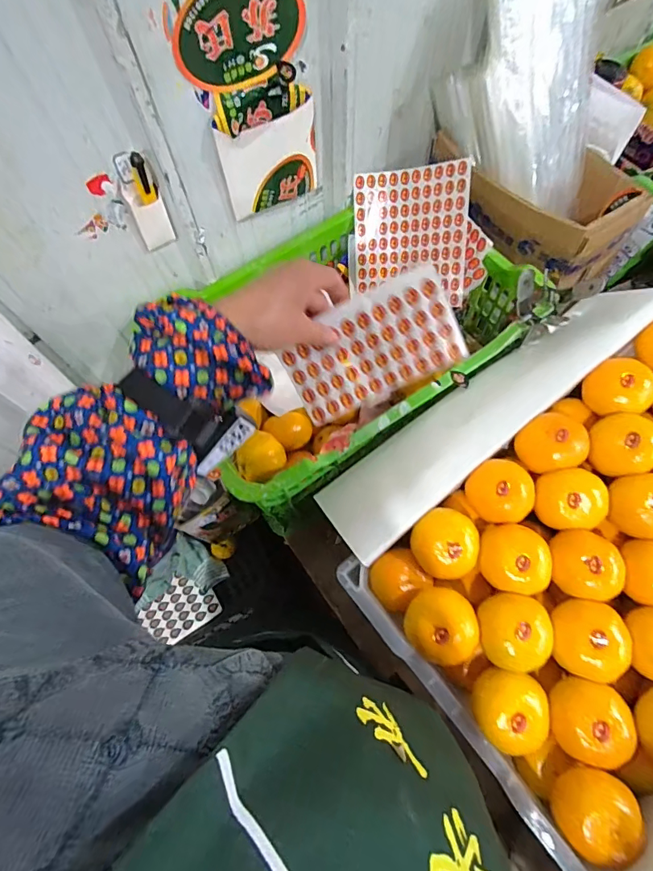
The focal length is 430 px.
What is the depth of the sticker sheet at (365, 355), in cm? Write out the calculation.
Opposite edges: (262, 399), (452, 308)
True span ≈ 20.3 cm
Span in the image = √((452 − 262)² + (399 − 308)²) = 211 px
Distance = focal length × true span / span in the image = 430 × 20.3 / 211 = 41.4 cm
